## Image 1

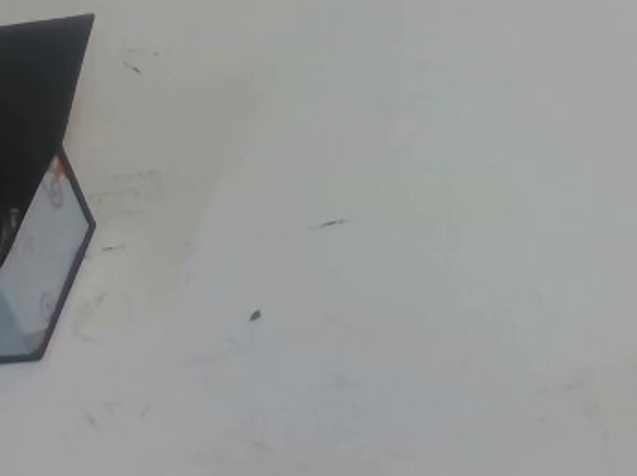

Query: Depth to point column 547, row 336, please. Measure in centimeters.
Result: 31.9
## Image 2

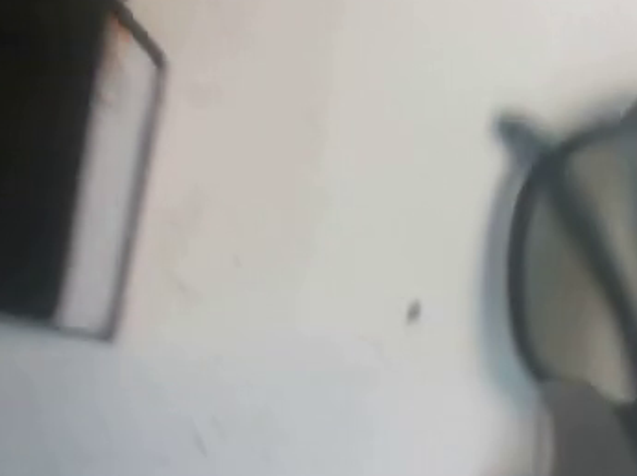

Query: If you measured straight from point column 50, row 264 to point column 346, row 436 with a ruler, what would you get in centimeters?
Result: 8.0
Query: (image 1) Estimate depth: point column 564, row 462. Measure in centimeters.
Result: 28.5
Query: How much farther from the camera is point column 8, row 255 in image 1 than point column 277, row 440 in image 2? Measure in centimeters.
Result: 7.1
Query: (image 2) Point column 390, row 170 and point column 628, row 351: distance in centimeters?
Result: 7.1
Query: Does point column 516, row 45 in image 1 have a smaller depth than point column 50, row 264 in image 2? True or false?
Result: false
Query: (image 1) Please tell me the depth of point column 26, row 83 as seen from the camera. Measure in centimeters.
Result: 38.7
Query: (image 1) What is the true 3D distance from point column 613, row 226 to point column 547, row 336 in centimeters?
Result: 5.3
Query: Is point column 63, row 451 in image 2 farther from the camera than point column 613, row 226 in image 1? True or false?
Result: false
